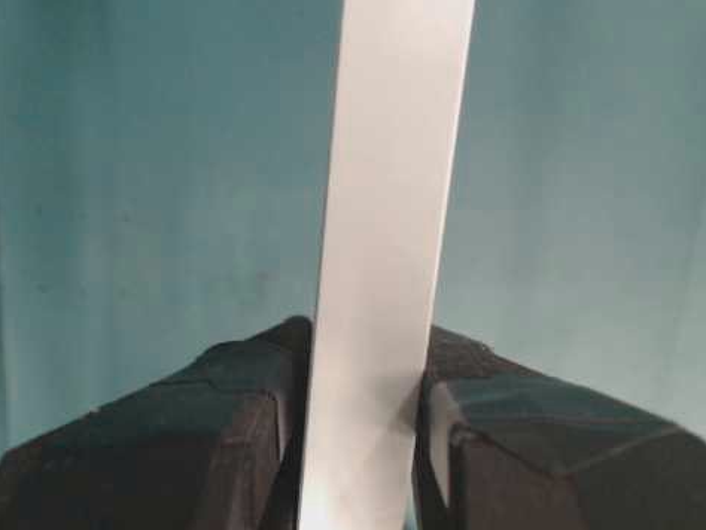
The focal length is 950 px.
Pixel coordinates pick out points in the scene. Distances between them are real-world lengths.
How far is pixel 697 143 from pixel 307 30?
0.195m

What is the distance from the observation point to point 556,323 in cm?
48.2

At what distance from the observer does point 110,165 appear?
0.453 m

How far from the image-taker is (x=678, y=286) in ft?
1.566

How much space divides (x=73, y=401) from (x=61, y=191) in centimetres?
11.0

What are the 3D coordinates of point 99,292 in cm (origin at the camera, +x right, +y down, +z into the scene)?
(-12.6, 1.4, 47.1)

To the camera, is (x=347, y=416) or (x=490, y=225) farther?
(x=490, y=225)

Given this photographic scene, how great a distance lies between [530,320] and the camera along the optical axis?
1.579 ft

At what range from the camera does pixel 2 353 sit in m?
0.478

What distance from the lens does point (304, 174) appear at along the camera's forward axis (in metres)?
0.456

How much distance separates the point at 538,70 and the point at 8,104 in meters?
0.249

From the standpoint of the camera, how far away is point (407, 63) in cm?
11.3

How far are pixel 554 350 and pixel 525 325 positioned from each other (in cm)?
2.1

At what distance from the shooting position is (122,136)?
1.475 feet

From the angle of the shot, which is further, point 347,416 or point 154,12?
point 154,12

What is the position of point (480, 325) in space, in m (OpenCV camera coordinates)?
(0.065, 0.031, 0.481)

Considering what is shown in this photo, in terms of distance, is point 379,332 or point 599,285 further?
point 599,285

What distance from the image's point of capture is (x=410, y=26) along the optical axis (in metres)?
0.111

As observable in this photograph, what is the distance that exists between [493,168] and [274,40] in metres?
0.121

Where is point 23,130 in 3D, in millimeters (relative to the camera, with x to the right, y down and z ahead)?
(-155, -63, 447)

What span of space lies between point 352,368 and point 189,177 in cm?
34.5
